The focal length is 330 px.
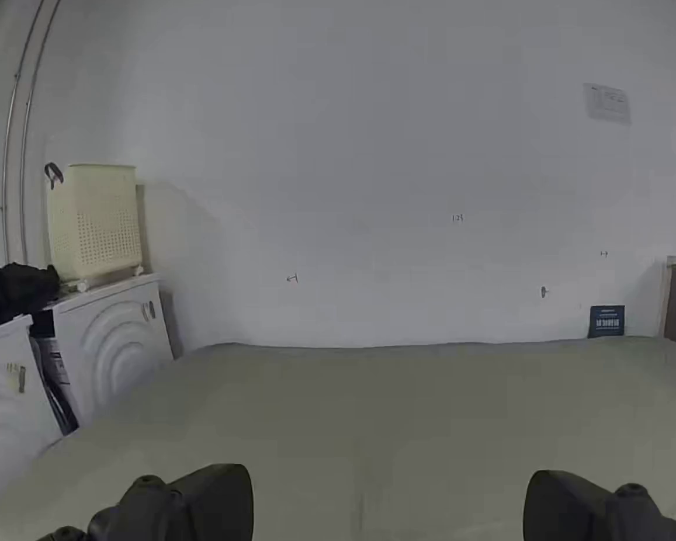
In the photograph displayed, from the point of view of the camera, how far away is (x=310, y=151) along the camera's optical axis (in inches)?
48.95

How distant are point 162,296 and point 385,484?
1389mm

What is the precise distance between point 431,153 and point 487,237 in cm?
36.9

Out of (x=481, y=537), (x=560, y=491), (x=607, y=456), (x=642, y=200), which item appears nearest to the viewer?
(x=560, y=491)

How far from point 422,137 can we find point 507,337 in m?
0.82

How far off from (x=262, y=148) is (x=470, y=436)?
1236 millimetres

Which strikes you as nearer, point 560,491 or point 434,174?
point 560,491

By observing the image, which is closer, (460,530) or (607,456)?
(460,530)

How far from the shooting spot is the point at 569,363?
2.675 ft

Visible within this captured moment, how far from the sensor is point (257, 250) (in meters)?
1.33

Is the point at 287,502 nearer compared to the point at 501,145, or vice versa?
the point at 287,502

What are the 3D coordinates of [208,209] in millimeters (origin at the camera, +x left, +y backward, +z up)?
(556, -1369, 273)

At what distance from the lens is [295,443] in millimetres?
616

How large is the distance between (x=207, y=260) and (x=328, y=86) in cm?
86.1

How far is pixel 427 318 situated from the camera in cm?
120.2

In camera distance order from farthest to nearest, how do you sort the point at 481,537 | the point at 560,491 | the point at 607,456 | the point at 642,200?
the point at 642,200
the point at 607,456
the point at 481,537
the point at 560,491

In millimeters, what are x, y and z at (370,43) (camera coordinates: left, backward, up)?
(-89, -1143, 915)

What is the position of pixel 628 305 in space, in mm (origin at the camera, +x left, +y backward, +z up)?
(-1183, -998, -93)

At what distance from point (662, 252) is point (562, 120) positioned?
70.3 centimetres

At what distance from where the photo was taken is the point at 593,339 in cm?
97.9

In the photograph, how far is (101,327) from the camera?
984 millimetres

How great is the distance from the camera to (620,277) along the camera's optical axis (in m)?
1.00

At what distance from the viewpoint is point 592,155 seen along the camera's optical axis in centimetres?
98.9
